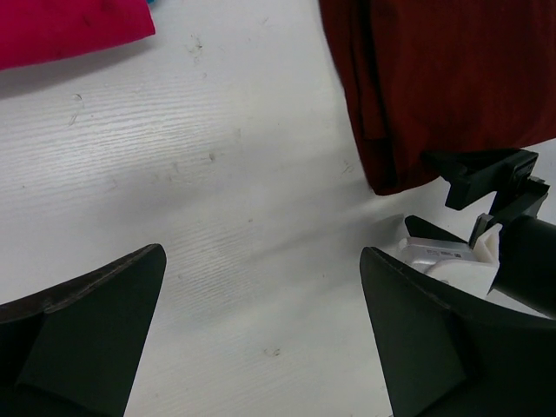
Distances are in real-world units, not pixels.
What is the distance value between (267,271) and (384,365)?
0.19 metres

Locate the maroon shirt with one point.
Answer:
(452, 78)

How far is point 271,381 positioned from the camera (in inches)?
12.72

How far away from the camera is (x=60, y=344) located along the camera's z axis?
0.08 m

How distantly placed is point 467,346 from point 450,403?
0.061 feet

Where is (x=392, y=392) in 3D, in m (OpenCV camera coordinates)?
(0.039, 0.059, 0.111)

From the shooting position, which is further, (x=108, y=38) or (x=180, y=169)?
(x=180, y=169)

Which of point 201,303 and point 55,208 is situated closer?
point 55,208

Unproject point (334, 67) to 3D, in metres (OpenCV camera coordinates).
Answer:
(0.054, -0.132, 0.304)

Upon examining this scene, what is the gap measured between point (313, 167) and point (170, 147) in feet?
0.41

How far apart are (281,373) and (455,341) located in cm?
28.6

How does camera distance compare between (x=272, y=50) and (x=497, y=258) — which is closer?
(x=497, y=258)

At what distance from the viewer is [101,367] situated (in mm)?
97

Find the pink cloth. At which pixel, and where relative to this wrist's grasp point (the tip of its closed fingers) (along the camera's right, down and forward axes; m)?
(69,26), offset (-0.105, -0.119, 0.033)

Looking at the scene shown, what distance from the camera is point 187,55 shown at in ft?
0.85

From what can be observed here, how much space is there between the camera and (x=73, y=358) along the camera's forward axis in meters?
0.08

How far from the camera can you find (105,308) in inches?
3.91

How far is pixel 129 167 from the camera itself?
0.837 feet

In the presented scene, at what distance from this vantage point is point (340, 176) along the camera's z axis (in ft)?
1.05
